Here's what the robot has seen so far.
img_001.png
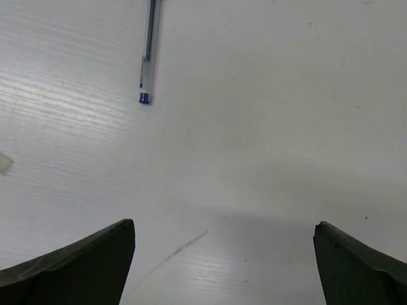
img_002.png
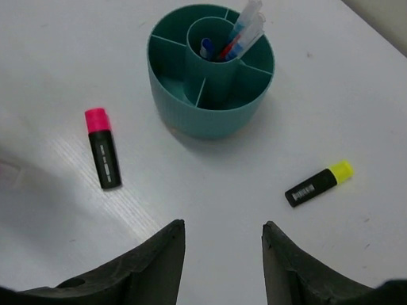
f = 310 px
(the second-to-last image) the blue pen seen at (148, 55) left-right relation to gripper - Left.
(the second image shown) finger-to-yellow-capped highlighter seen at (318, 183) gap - 30.4 cm.
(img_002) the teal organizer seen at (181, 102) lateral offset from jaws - Left: 5.2 cm.
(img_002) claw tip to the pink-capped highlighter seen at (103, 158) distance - 28.5 cm.
